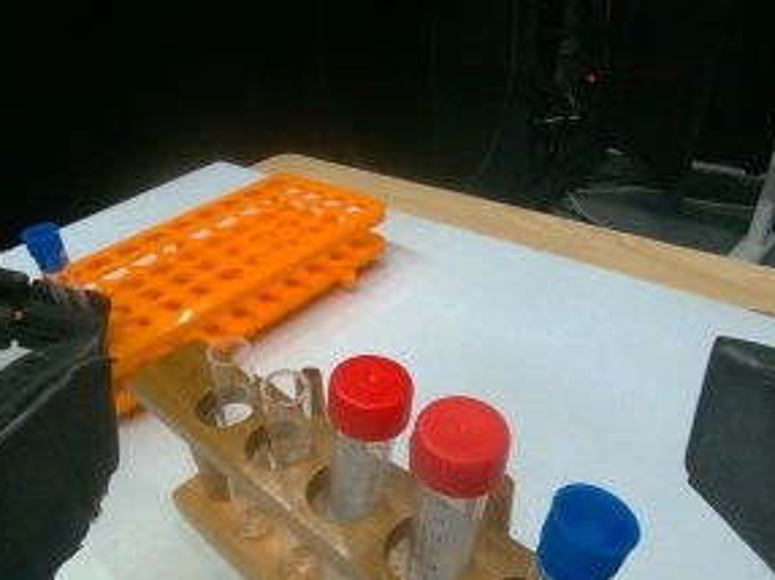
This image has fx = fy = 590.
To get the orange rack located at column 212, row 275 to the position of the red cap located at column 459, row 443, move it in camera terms 104 millimetres right, 56 millimetres down and 242 millimetres back.
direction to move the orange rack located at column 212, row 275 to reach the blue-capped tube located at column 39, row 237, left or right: left
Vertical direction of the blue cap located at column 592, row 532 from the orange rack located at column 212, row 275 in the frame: down
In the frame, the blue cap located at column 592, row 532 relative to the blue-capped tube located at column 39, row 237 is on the right.
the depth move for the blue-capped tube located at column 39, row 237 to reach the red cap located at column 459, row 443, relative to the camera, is closer
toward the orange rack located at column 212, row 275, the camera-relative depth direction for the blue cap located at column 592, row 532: farther
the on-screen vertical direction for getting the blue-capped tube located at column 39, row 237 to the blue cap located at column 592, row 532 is down
